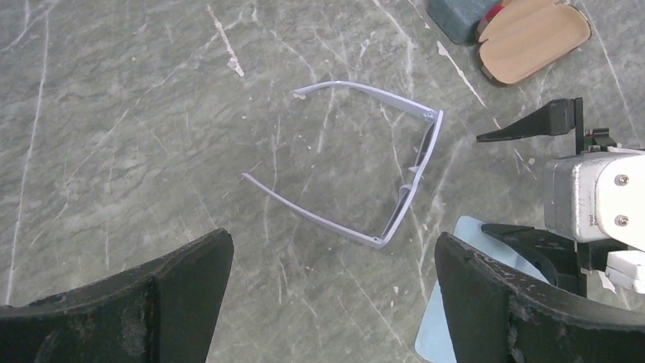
Does the end effector have to travel left to line up with the light-blue cloth @ (434, 344)? no
The light-blue cloth @ (434, 344): still ahead of the fingertips after they advance 4 cm in the direction they face? no
